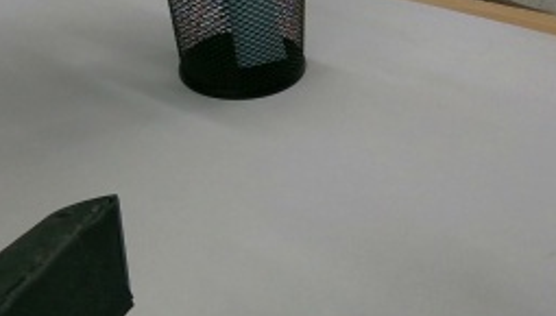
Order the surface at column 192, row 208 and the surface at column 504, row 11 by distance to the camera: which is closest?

surface at column 192, row 208

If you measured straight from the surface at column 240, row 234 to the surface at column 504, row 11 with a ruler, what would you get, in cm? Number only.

36

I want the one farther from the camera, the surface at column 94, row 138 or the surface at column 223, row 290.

surface at column 94, row 138

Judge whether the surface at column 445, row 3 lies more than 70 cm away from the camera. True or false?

false

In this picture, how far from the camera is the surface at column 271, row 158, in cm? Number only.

24

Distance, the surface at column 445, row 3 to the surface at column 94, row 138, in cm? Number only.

35

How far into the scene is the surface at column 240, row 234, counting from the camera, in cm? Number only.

20

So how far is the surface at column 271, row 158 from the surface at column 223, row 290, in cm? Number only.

8

